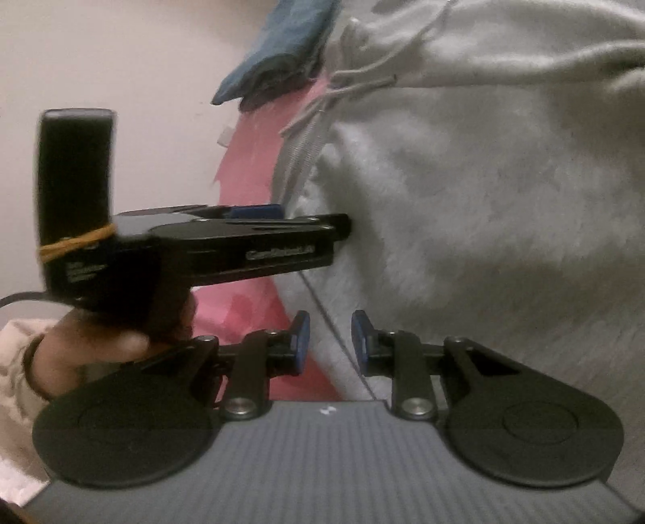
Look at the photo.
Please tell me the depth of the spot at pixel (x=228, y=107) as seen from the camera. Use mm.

I'd say 1106 mm.

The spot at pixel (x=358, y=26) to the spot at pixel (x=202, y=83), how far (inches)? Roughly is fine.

Estimated: 42 in.

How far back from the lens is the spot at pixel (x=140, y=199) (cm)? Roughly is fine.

Its depth is about 104 cm.

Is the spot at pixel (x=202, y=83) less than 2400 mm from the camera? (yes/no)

Yes.

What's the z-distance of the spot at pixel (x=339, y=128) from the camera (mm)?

Somewhere near 232 mm.

